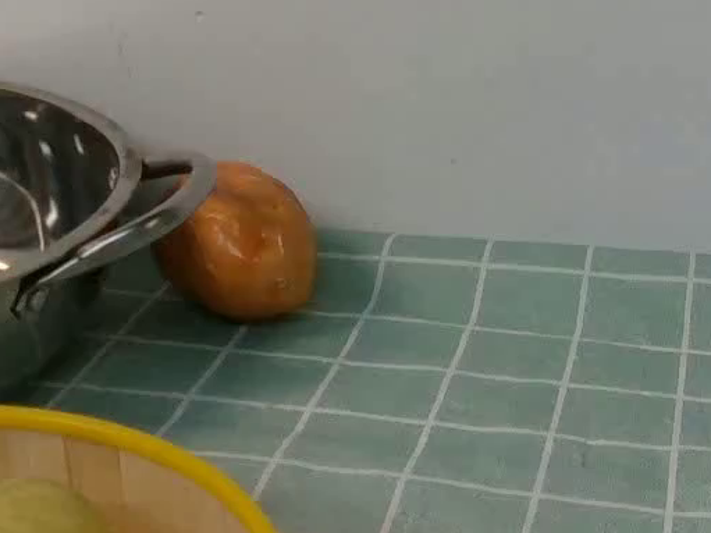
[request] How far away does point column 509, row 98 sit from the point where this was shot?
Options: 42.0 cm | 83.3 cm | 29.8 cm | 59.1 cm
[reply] 59.1 cm
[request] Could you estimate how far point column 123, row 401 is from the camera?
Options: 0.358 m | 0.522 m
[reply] 0.522 m
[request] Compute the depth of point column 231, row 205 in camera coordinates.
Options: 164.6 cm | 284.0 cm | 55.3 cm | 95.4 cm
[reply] 55.3 cm
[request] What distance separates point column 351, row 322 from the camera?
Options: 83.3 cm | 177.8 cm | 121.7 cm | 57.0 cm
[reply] 57.0 cm
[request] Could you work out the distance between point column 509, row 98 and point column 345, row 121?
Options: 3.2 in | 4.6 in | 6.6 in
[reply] 3.2 in
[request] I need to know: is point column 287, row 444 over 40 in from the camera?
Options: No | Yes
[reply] No
